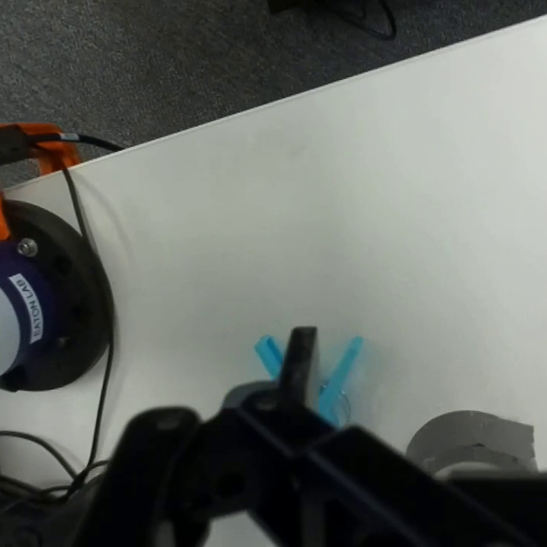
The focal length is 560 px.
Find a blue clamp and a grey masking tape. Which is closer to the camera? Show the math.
Blue clamp: pixel (334, 401), depth ≈ 43.5 cm
Grey masking tape: pixel (465, 437), depth ≈ 39.0 cm
Compare the depths: 39.0 < 43.5
Answer: grey masking tape
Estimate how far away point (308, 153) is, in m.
0.40
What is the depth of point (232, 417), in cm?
11.5
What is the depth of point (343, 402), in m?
0.44
